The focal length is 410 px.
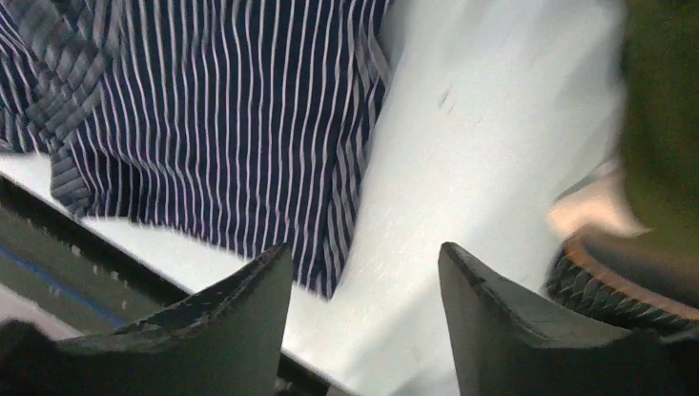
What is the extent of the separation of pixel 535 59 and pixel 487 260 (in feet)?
0.34

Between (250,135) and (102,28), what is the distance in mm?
89

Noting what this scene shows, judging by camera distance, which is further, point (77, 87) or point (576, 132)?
point (77, 87)

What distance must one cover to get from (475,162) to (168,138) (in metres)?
0.17

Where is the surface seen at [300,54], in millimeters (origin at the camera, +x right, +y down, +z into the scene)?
(-22, -64, 185)

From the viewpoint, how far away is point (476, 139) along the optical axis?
180 millimetres

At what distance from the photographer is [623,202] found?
5.78 inches

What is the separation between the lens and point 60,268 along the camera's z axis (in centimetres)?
35.6

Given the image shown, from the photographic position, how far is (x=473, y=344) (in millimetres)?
102

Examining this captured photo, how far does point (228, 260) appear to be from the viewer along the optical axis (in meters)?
0.28

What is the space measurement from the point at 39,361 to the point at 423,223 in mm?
185

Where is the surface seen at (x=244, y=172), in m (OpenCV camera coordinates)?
(-0.058, -0.014, 0.231)

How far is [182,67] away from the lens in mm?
210

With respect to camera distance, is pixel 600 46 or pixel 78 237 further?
pixel 78 237

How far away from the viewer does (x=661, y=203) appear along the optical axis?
0.13 meters

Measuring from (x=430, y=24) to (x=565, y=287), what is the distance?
0.425 feet

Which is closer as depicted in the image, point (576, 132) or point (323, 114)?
point (576, 132)

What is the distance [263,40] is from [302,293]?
0.524 feet

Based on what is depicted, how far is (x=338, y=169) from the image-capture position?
0.21 metres

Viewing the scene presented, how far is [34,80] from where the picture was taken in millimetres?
244

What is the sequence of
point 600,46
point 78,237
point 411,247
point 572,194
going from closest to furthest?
point 600,46, point 572,194, point 411,247, point 78,237

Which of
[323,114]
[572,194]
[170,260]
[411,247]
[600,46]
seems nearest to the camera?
[600,46]

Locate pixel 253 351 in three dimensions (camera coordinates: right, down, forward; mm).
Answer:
(-23, 37, 99)
